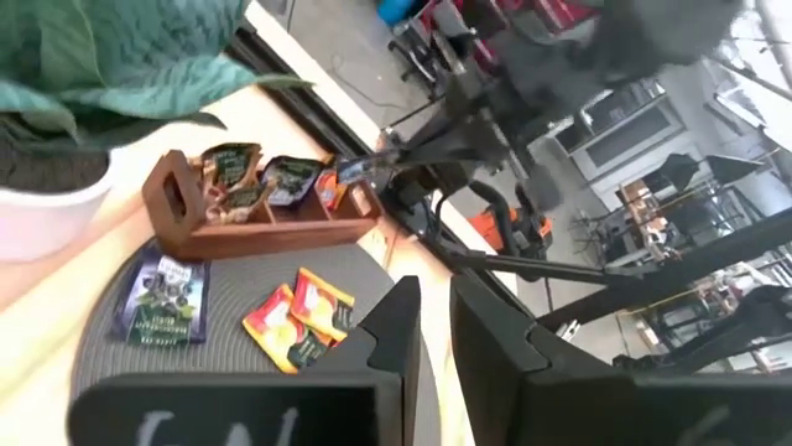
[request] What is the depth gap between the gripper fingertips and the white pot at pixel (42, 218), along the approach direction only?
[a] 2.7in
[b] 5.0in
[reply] b
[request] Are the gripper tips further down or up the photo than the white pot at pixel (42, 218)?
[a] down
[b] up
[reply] a
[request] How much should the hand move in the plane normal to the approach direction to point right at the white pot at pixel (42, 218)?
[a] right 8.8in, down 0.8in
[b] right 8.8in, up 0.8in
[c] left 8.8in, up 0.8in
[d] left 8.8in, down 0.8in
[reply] d
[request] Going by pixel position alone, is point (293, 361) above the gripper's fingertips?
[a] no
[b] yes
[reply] a
